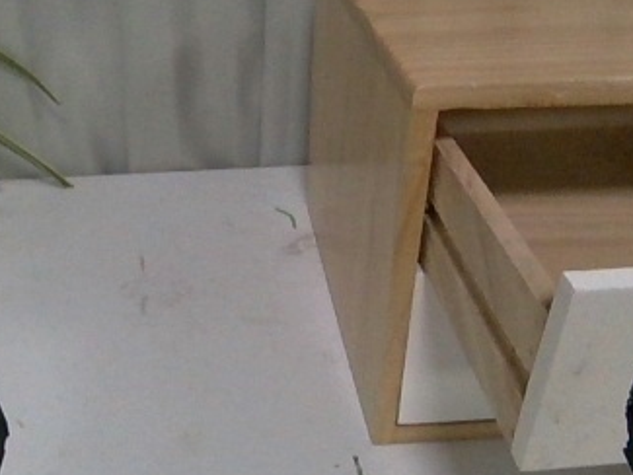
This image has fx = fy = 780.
Is the drawer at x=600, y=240 located on the left relative to the gripper in this image? (yes/no) no
How much further along its pointing direction must the tool tip go to reach the level of the drawer? 22.2 cm
